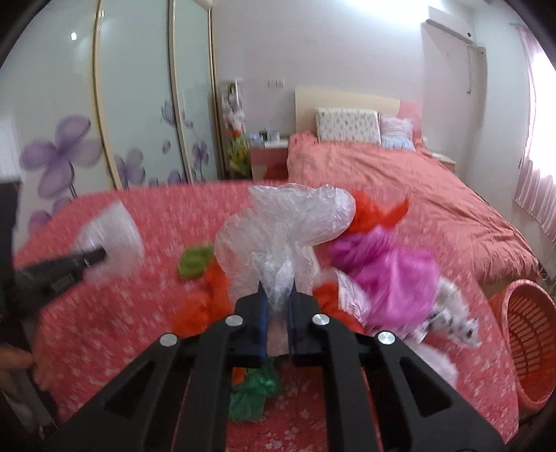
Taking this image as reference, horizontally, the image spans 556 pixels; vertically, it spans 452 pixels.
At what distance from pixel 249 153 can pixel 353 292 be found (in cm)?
215.8

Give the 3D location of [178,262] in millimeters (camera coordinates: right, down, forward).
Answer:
(-156, 54, 309)

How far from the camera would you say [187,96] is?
1.53 meters

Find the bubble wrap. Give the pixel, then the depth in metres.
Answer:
[111,229], 0.177 metres

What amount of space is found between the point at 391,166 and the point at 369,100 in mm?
1049

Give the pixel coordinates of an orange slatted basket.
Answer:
[532,334]

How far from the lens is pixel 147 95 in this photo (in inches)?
41.39

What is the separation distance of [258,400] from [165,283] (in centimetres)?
20.5

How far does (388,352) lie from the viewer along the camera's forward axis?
0.06 metres

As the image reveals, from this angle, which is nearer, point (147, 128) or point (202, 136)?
point (147, 128)

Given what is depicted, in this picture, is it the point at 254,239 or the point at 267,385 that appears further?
the point at 267,385

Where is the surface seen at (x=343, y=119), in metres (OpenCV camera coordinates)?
(0.687, -1.122, 1.936)

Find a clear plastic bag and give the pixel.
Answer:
(285, 226)

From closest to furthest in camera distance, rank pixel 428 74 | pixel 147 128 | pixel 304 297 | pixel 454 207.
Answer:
1. pixel 304 297
2. pixel 454 207
3. pixel 147 128
4. pixel 428 74

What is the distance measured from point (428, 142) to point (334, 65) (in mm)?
1558

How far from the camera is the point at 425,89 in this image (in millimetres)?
1758

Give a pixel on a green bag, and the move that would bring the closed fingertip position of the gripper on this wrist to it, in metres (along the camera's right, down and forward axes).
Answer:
[254, 393], offset (-0.022, 0.111, 0.020)

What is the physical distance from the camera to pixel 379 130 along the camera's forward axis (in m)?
1.95

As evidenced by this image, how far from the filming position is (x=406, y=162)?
1567 millimetres

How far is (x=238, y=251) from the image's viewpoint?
0.13 meters

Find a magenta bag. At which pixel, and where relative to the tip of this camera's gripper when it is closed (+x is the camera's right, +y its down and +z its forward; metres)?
[393,275], offset (0.116, 0.011, 0.061)

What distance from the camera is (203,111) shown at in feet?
6.21
